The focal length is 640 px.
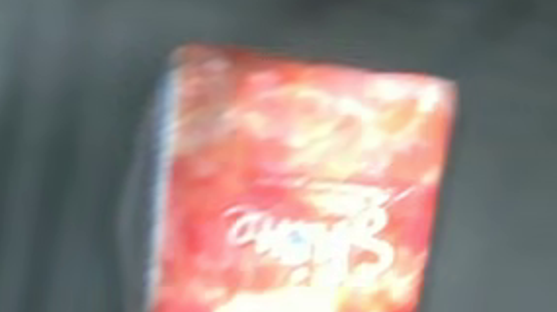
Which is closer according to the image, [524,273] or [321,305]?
[321,305]

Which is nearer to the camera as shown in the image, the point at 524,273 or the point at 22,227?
the point at 22,227

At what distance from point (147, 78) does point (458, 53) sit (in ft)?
0.227

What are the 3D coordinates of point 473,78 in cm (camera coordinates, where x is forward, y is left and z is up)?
(14.6, -4.4, 1.8)

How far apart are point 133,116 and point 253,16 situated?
0.109 ft

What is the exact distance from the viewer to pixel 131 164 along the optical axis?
138 millimetres

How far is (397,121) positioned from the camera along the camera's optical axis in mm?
118

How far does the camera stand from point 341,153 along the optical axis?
0.385ft

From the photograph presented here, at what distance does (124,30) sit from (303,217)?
55 millimetres

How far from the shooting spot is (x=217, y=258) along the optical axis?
117mm

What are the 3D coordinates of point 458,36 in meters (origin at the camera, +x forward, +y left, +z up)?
(0.143, -0.040, 0.027)

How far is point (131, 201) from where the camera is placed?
139 mm

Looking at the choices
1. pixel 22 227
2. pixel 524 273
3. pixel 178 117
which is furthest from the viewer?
pixel 524 273

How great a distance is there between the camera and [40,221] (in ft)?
0.448

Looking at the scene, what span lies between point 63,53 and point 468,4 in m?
0.088

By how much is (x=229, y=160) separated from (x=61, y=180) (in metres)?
0.044

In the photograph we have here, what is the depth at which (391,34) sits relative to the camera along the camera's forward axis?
141 mm

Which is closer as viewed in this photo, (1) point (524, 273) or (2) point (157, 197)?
(2) point (157, 197)

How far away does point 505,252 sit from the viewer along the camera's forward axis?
157 millimetres

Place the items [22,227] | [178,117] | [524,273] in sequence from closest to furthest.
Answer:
[178,117] → [22,227] → [524,273]

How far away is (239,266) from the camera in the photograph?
118mm

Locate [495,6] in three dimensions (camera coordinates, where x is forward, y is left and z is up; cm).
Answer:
(14.3, -4.8, 3.3)

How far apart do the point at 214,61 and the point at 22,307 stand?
0.074 meters
